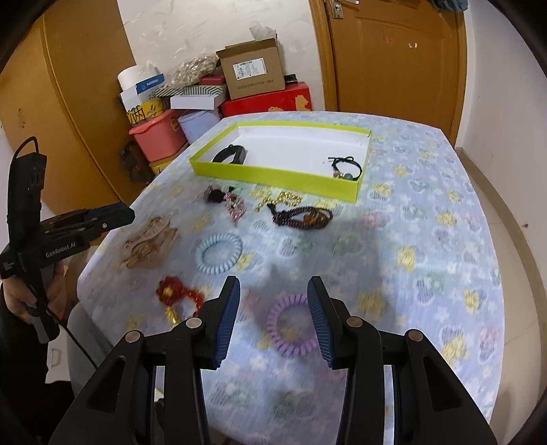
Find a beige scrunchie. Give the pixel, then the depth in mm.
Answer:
(149, 243), 217 mm

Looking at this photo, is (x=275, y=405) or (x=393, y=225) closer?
(x=275, y=405)

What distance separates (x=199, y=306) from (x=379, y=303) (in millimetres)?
166

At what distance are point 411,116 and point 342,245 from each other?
116.3cm

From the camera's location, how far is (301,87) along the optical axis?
76.5 cm

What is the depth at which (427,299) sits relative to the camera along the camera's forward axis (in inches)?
5.73

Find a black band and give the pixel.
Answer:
(229, 151)

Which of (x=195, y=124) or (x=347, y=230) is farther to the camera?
(x=195, y=124)

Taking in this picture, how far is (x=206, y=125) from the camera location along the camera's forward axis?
2.599 ft

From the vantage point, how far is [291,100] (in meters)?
0.788

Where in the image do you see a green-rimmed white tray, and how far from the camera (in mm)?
(274, 173), 264 mm

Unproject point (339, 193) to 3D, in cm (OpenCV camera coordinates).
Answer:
(7.9, -4.2, 23.6)

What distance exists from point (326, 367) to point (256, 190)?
0.232 meters

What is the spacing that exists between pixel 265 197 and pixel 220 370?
0.210 m

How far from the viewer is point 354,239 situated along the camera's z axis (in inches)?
8.09

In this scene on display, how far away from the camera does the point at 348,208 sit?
9.22 inches

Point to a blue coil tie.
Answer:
(219,252)

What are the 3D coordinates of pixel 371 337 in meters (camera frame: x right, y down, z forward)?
(0.037, 0.040, 0.065)

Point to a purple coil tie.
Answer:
(291, 323)

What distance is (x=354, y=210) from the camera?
0.756ft

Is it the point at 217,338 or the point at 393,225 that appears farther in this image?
the point at 393,225

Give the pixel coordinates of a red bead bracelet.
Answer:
(178, 294)

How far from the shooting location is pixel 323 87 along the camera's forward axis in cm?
85.3
